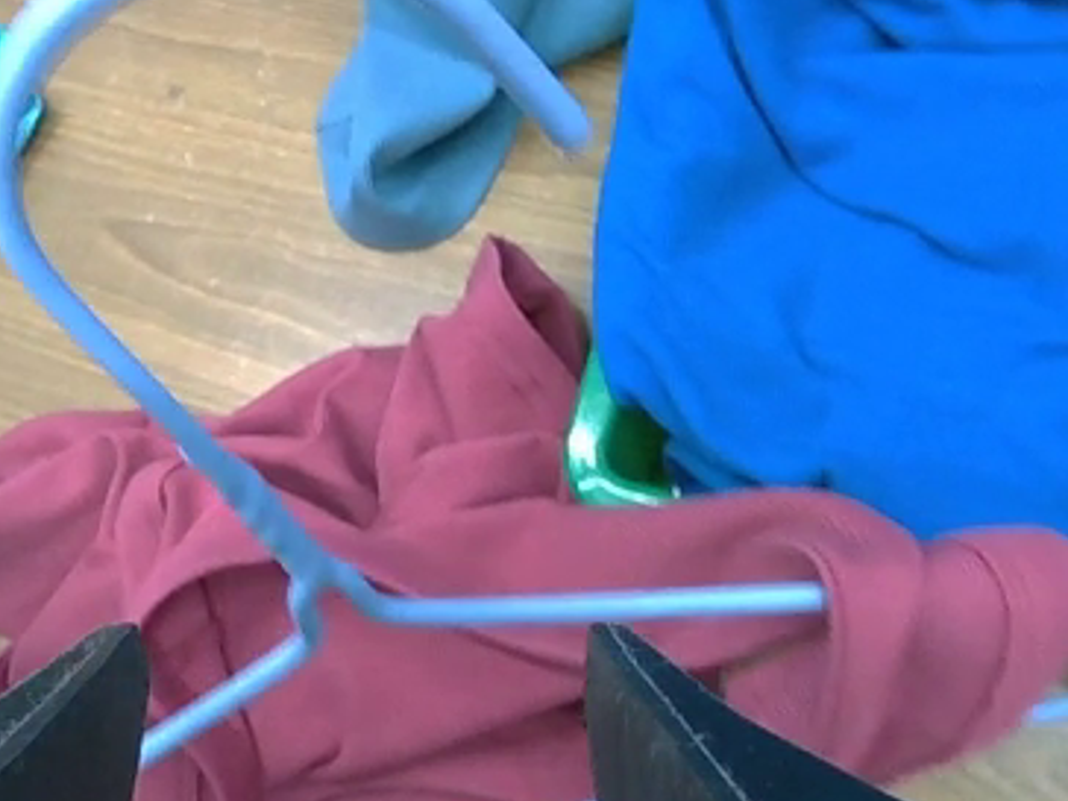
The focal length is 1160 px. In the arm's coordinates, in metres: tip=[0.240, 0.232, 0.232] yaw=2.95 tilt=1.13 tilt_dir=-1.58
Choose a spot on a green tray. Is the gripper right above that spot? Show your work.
Green tray: at (617, 447)
Spot straight below the gripper: (648, 713)
Offset right in the picture ≈ 0.006 m (measured parallel to the ground, though from here the point appears left of the landing spot)
Offset up in the picture ≈ 0.067 m
Picture right, in the arm's axes = (cos(yaw), sin(yaw)) = (cos(2.95), sin(2.95)) = (-0.982, 0.190)
Picture up, in the arm's axes = (-sin(yaw), cos(yaw)) = (-0.190, -0.982)
Move = offset right × picture right + offset up × picture up = 0.006 × (-0.982, 0.190) + 0.067 × (-0.190, -0.982) = (-0.019, -0.065) m
New position = tip + move = (0.240, 0.232) + (-0.019, -0.065) = (0.221, 0.167) m
Length of the move = √((-0.019)² + (-0.065)²) = 0.068 m
Lined up (within 0.02 m)? 0.068 ≥ 0.02, so no
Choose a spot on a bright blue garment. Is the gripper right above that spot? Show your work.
Bright blue garment: at (969, 236)
Spot straight below the gripper: (648, 713)
Offset right in the picture ≈ 0.099 m
Offset up in the picture ≈ 0.117 m
Picture right, in the arm's axes = (cos(yaw), sin(yaw)) = (cos(2.95), sin(2.95)) = (-0.982, 0.190)
Picture up, in the arm's axes = (-sin(yaw), cos(yaw)) = (-0.190, -0.982)
Move = offset right × picture right + offset up × picture up = 0.099 × (-0.982, 0.190) + 0.117 × (-0.190, -0.982) = (-0.119, -0.096) m
New position = tip + move = (0.240, 0.232) + (-0.119, -0.096) = (0.121, 0.136) m
Length of the move = √((-0.119)² + (-0.096)²) = 0.153 m
Lined up (within 0.02 m)? 0.153 ≥ 0.02, so no
